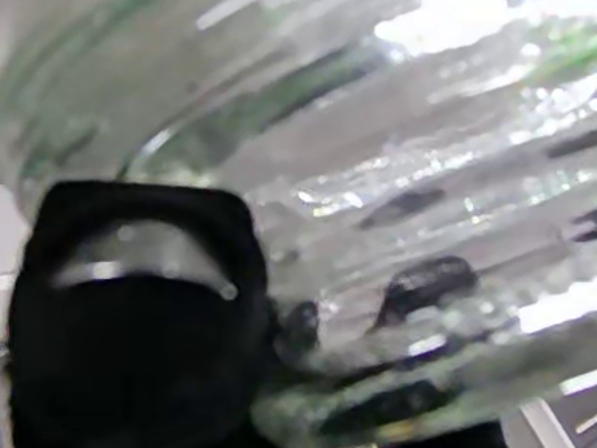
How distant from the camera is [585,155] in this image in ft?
0.291

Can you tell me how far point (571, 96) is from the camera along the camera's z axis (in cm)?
8.6

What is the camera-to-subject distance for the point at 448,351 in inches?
3.67

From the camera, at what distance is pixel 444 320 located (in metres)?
0.093
